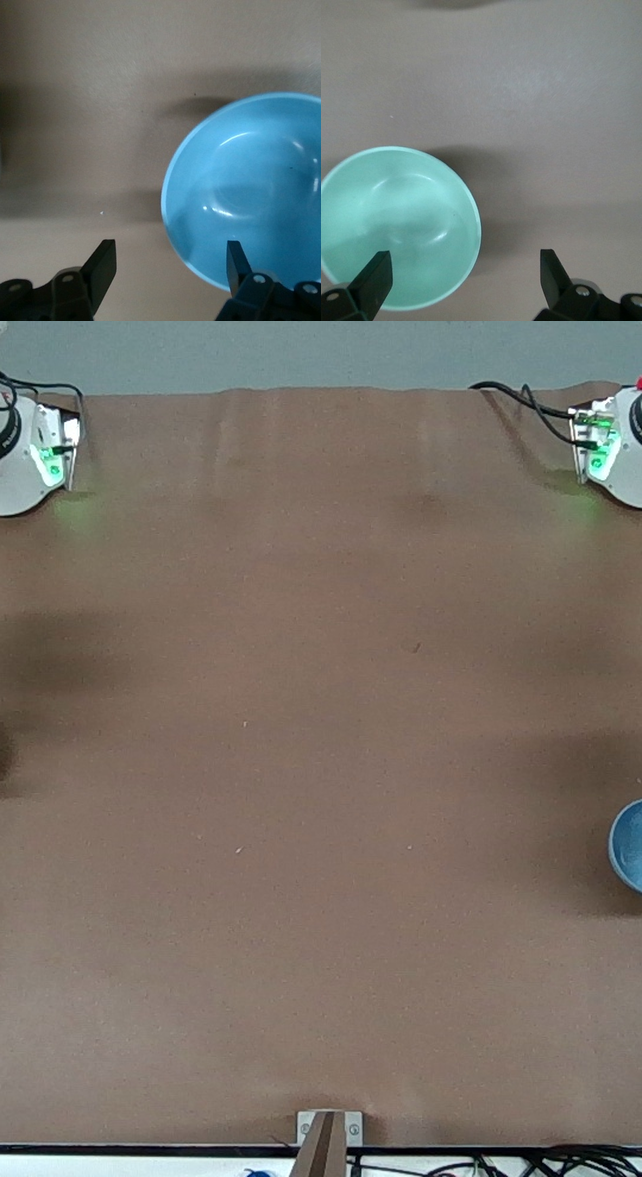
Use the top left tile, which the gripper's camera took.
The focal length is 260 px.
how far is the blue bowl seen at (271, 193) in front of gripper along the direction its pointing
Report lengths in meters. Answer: Around 0.041 m
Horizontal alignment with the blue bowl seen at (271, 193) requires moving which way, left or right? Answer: Right
